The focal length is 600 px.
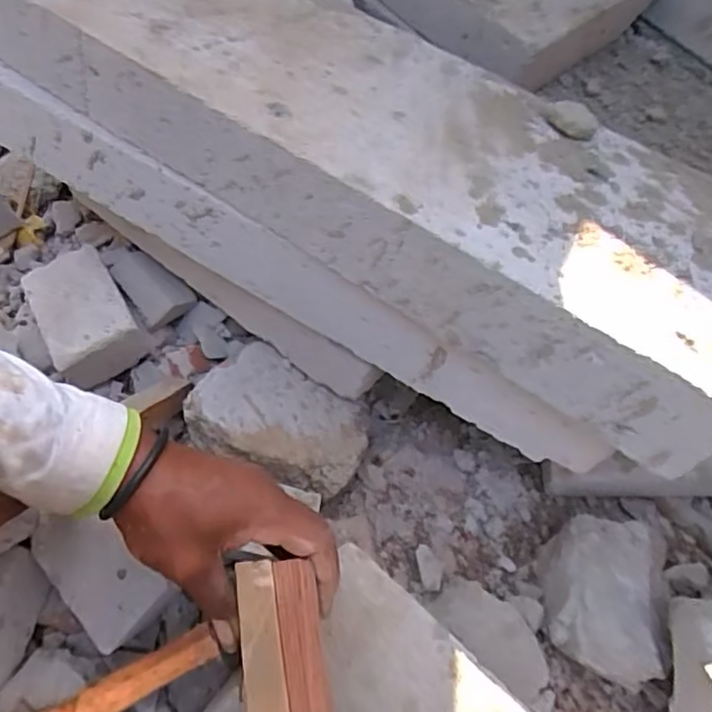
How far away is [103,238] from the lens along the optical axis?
62.3cm

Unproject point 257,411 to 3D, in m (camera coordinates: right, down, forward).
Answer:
(-0.087, 0.046, 0.520)

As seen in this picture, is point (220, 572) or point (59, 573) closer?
point (220, 572)

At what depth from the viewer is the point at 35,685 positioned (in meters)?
0.414

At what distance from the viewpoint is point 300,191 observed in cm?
37.8

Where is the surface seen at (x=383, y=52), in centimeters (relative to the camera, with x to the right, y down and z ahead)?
(2.1, -23.8, 45.3)

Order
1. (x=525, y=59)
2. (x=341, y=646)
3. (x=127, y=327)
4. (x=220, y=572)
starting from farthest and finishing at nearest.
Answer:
(x=525, y=59) > (x=127, y=327) > (x=341, y=646) > (x=220, y=572)

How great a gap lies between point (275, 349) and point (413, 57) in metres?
0.273

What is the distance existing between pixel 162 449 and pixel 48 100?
318mm

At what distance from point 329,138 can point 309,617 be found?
280 mm

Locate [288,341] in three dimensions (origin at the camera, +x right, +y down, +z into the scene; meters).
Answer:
(-0.061, -0.014, 0.527)

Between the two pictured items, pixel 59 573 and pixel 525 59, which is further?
pixel 525 59

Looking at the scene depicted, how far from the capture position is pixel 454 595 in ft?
1.701

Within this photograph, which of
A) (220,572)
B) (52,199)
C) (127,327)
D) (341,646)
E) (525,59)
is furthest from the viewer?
(52,199)

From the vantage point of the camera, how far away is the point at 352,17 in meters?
0.476

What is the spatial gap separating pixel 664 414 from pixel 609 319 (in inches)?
2.36

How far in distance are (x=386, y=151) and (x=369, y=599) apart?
0.975 ft

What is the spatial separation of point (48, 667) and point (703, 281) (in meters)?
0.492

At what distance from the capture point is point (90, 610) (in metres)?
0.424

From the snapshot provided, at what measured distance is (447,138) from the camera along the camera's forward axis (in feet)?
1.316

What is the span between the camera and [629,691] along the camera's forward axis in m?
0.537

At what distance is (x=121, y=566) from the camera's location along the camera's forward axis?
42.5 centimetres
